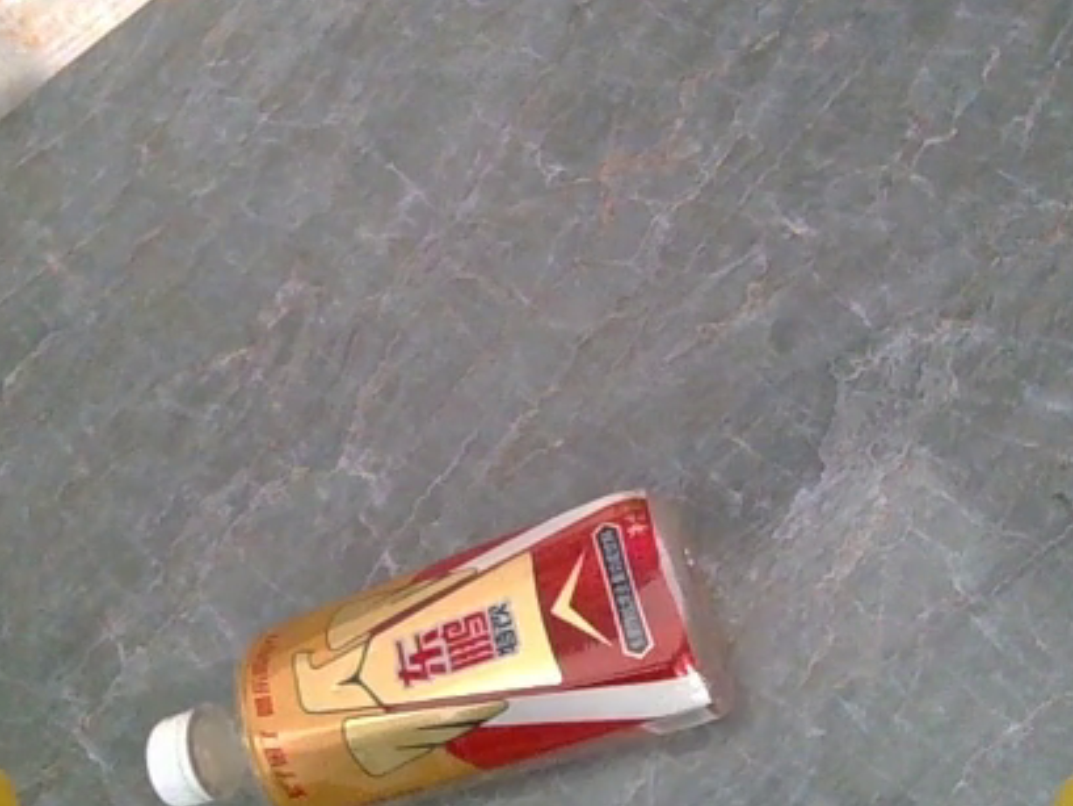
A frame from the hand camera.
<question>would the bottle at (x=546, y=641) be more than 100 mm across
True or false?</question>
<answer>false</answer>
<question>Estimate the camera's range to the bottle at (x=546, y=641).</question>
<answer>Looks like 282 mm.</answer>
